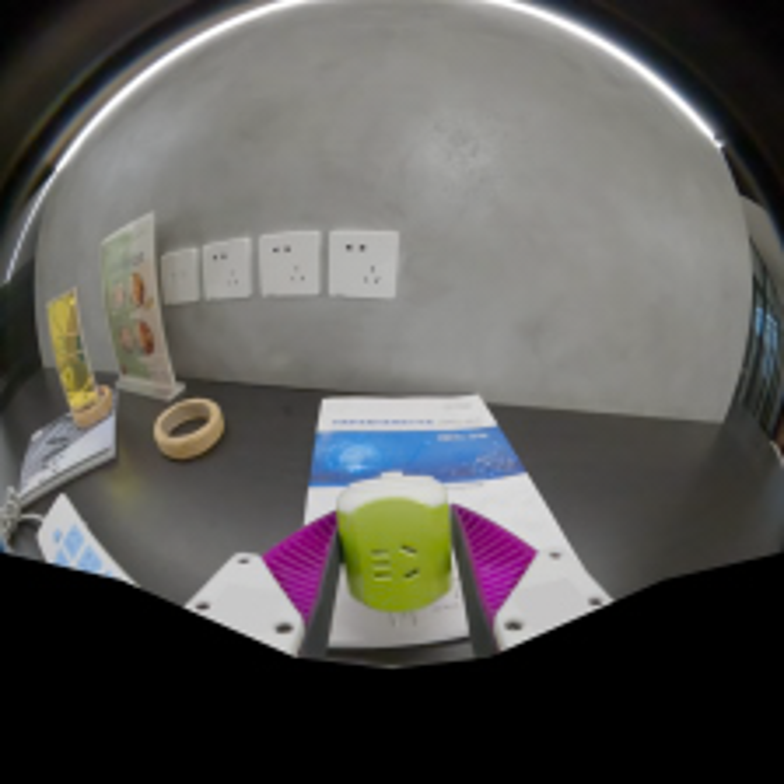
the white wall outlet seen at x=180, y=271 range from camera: 37.0 cm
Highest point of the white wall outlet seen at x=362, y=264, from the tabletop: 22.3 cm
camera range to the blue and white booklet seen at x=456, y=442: 32.6 cm
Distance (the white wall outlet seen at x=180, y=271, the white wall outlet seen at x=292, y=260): 20.7 cm
